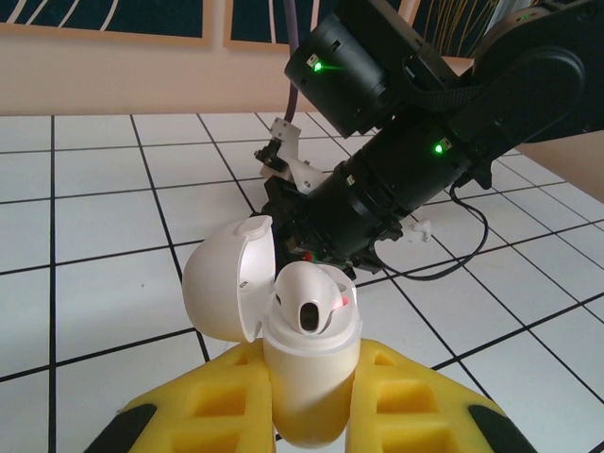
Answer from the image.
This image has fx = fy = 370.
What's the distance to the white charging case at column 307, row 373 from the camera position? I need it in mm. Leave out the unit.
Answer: 70
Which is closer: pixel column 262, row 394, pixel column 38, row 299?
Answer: pixel column 262, row 394
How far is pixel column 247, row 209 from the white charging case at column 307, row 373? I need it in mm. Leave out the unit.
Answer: 371
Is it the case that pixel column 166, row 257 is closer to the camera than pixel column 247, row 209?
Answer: Yes.
